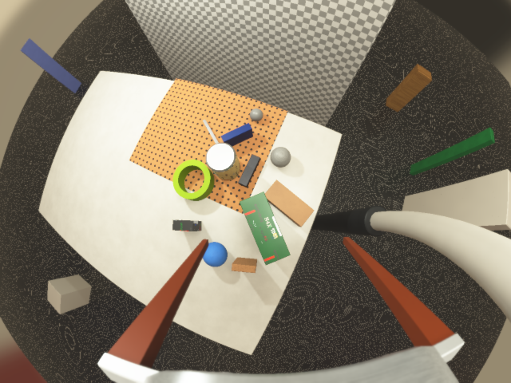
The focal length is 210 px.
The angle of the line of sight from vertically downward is 9°.
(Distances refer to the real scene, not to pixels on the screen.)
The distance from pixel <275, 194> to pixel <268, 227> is 7.1 inches.
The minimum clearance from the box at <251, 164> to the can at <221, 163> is 0.5 inches.
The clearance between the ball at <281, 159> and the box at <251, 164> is 1.1 inches.
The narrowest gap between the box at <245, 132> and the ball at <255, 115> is 1.1 inches.
